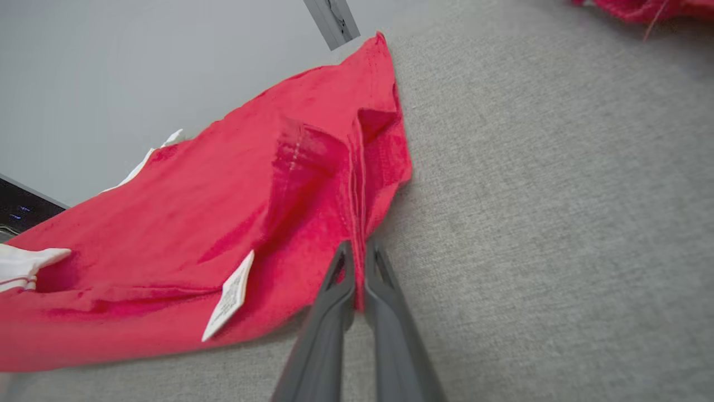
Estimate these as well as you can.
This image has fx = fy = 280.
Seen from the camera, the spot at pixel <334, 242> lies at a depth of 129 millimetres.
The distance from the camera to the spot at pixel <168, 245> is 178 millimetres.
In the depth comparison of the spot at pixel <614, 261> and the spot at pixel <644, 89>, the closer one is the spot at pixel <614, 261>.
